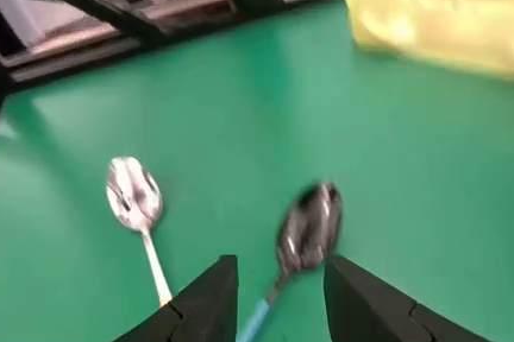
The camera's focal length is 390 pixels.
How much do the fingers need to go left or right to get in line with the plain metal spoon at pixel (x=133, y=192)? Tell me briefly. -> I'd say 3.7 inches to the left.
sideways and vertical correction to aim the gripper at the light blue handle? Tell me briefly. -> The move is 0.0 inches to the left and 3.8 inches down.
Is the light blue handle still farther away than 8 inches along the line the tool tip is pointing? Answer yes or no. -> no
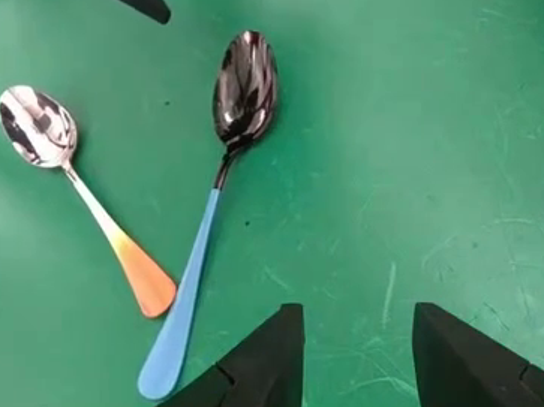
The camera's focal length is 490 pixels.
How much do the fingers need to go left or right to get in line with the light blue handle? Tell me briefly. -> I'd say 3.3 inches to the left.
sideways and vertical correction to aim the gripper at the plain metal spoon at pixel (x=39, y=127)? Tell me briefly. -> The move is 7.0 inches to the left and 0.7 inches up.
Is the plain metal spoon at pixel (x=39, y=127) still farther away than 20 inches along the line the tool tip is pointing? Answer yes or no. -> no
